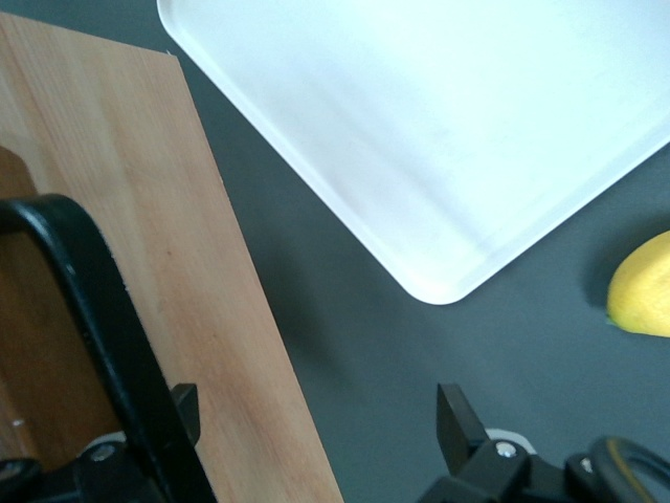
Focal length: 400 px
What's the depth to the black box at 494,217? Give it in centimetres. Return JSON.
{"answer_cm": null}

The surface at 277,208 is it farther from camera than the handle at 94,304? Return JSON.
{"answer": true}

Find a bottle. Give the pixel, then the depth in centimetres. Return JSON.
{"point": null, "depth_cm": null}

